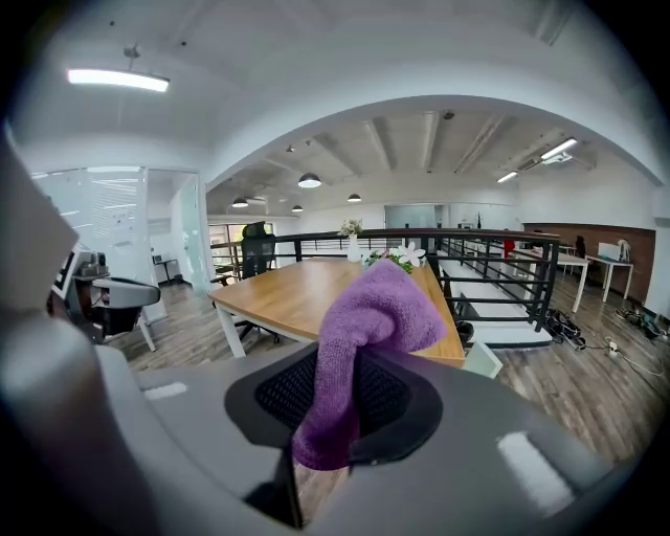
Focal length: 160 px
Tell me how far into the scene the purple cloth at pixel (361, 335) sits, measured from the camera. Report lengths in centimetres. That's 8.8 centimetres.
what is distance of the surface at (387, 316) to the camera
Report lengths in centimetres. Close to 9.5 centimetres.
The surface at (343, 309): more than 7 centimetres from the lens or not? Yes.
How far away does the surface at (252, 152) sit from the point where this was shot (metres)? I'd estimate 1.694 metres.
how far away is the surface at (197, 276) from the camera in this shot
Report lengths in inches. Roughly 105.7 inches from the viewpoint.
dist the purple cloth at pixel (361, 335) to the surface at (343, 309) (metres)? They're about 0.020 metres apart.
